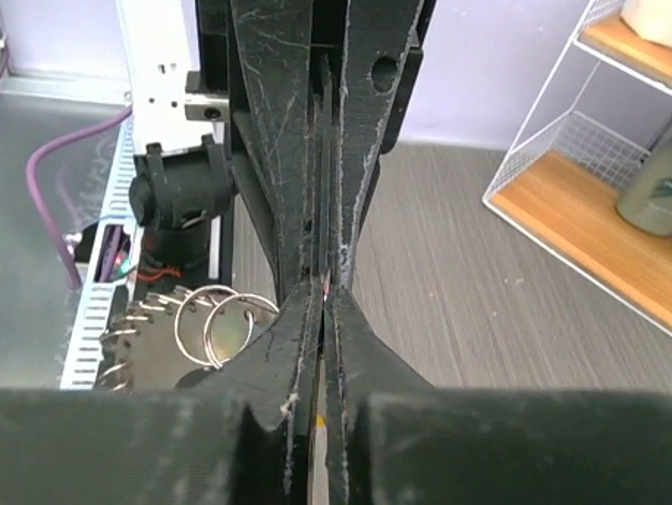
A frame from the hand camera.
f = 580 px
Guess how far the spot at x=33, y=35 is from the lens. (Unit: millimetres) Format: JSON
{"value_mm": 704}
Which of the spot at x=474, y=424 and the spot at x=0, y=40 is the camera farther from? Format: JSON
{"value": "spot at x=0, y=40"}
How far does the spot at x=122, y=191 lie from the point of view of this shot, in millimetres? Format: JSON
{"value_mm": 637}
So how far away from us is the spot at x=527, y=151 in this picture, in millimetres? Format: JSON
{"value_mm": 780}
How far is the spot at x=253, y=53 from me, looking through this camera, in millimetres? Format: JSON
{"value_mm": 141}
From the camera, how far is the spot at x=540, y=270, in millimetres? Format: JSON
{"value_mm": 691}
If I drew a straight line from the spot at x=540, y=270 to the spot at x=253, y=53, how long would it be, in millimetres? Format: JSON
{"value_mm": 616}
